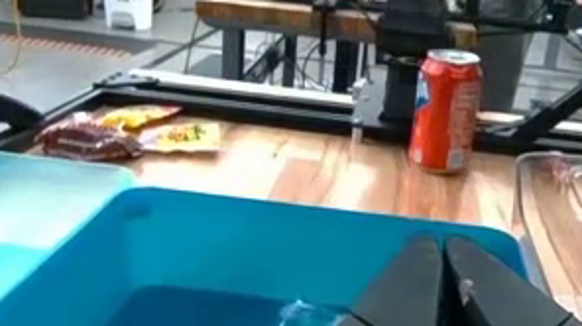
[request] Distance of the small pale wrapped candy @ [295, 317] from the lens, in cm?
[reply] 41.3
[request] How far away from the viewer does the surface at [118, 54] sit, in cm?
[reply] 465.6
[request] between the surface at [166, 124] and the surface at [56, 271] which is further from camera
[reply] surface at [166, 124]
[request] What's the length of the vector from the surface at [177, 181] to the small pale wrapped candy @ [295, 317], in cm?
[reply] 24.1
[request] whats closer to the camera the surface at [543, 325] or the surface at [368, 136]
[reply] surface at [543, 325]
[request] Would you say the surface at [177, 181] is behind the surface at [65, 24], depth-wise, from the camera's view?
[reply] no
